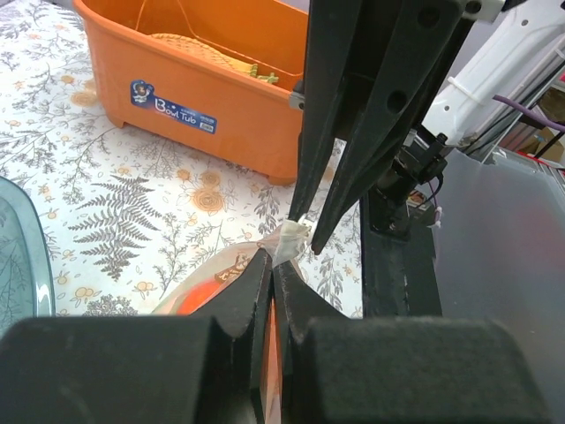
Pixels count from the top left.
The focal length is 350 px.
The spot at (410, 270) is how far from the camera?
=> 0.517 metres
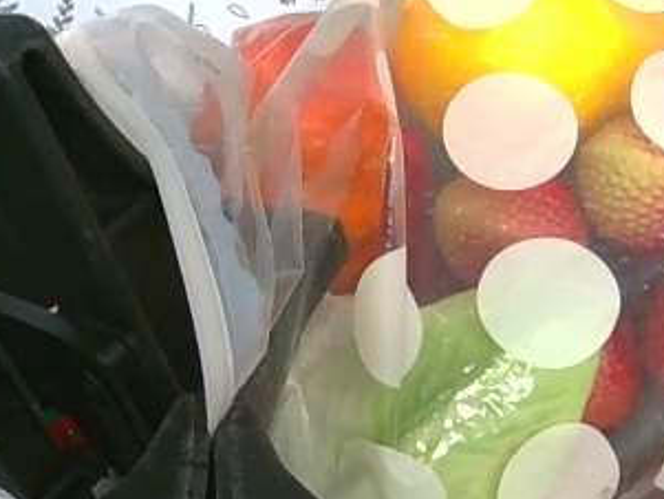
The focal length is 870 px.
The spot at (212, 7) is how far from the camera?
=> 0.293 metres
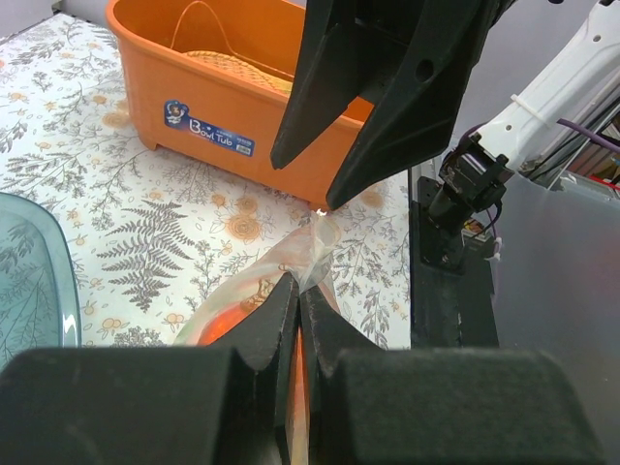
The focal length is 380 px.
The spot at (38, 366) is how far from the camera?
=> 0.032 metres
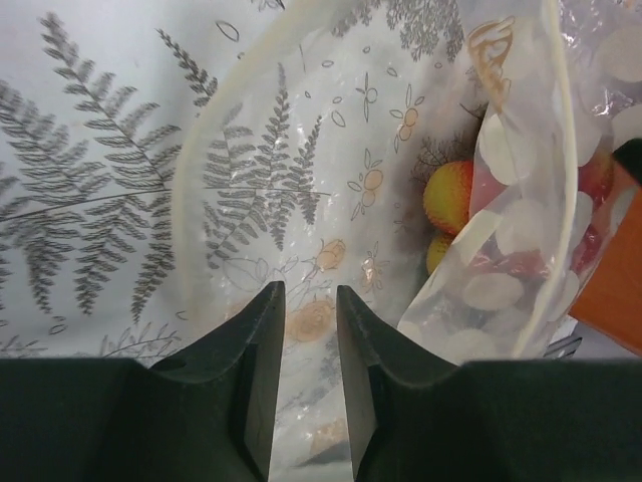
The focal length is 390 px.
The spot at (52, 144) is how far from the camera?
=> 0.112 metres
